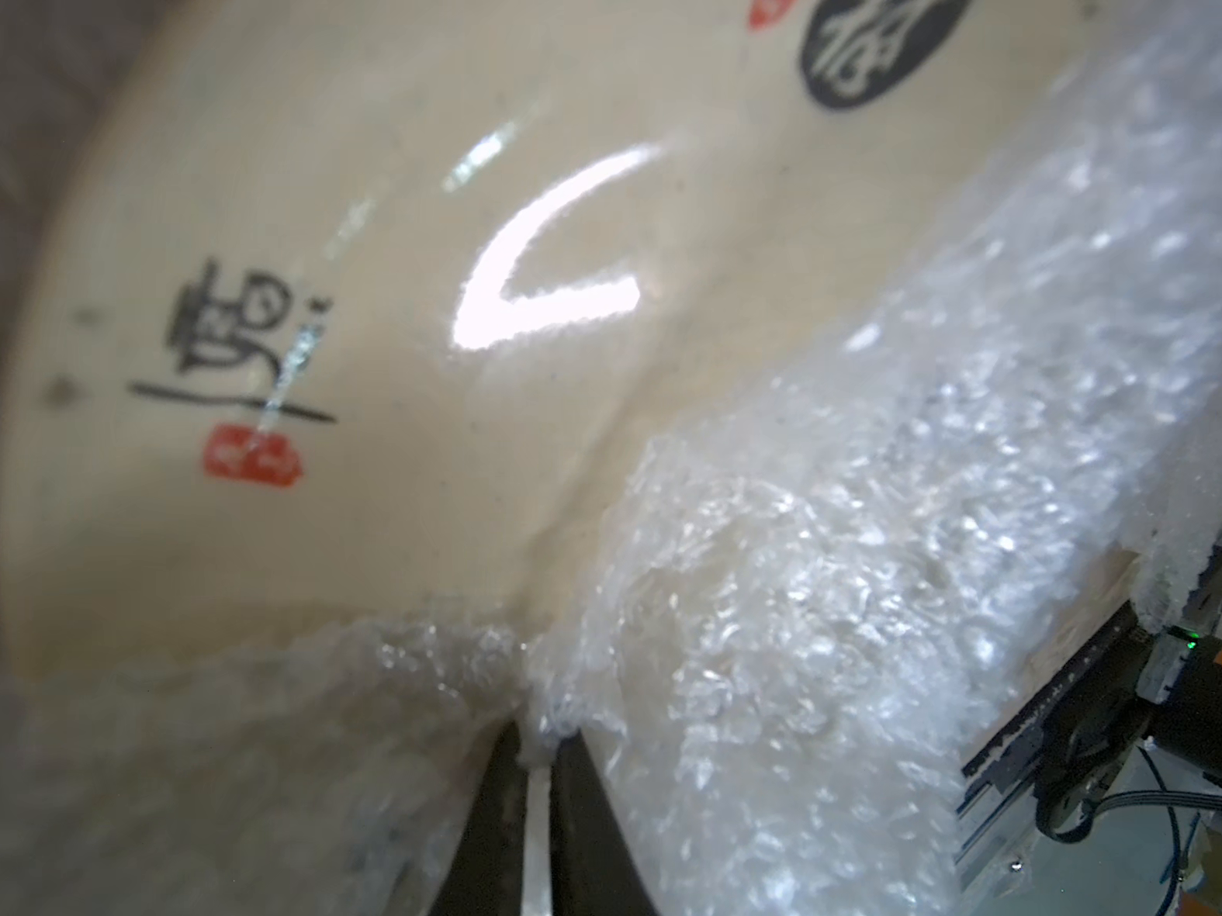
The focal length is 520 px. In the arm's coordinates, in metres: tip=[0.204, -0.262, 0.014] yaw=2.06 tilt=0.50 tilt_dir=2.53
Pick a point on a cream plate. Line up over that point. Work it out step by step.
Cream plate: pixel (408, 265)
Going straight down, the gripper lands at: (536, 754)
Offset right in the image ≈ -0.019 m
Offset up in the image ≈ 0.078 m
Image right, in the arm's axes = (cos(yaw), sin(yaw)) = (cos(2.06), sin(2.06)) = (-0.470, 0.883)
Image up, in the arm's axes = (-sin(yaw), cos(yaw)) = (-0.883, -0.470)
Move = offset right × image right + offset up × image up = -0.019 × (-0.470, 0.883) + 0.078 × (-0.883, -0.470) = (-0.060, -0.053) m
Goal = tip + move = (0.204, -0.262) + (-0.060, -0.053) = (0.144, -0.315) m
Distance to move = √((-0.060)² + (-0.053)²) = 0.080 m
Lined up before moving (within 0.02 m)? 0.080 ≥ 0.02, so no
